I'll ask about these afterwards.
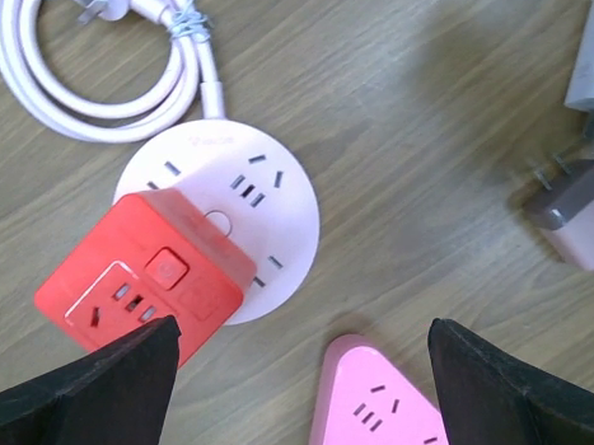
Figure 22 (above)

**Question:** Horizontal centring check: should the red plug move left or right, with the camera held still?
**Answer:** right

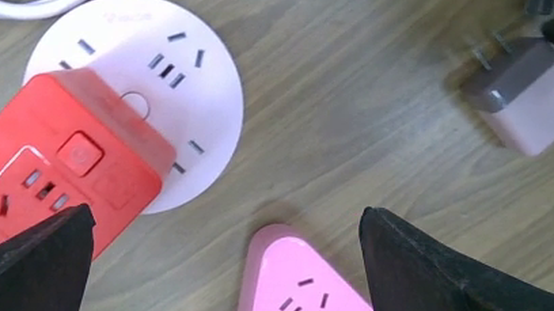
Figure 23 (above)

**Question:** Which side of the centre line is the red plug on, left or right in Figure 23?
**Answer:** left

